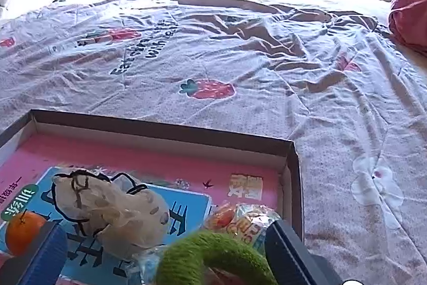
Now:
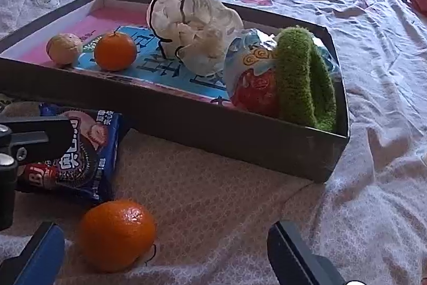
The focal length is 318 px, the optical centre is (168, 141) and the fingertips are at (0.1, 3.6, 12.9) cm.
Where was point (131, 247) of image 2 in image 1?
out of view
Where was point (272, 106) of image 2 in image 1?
out of view
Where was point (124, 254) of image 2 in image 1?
out of view
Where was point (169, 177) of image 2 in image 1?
out of view
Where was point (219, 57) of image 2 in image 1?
[142, 247]
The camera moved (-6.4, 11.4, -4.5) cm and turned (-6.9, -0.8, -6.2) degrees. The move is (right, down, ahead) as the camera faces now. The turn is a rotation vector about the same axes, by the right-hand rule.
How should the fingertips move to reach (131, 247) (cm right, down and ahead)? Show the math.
Match in image 1: out of view, so can't triangulate
Depth ≈ 14.2 cm
Right of the camera ≈ -1.7 cm
Down from the camera ≈ 5.0 cm
Offset = (right, down, depth) - fingertips = (-1.7, 5.0, 14.2) - (0.1, 3.6, 12.9) = (-1.8, 1.4, 1.3) cm
Between the fingers? maybe
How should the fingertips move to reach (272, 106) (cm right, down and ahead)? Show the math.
Match in image 1: out of view, so can't triangulate
Depth ≈ 19.0 cm
Right of the camera ≈ 6.5 cm
Down from the camera ≈ -2.2 cm
Offset = (right, down, depth) - fingertips = (6.5, -2.2, 19.0) - (0.1, 3.6, 12.9) = (6.4, -5.8, 6.1) cm
Between the fingers? no
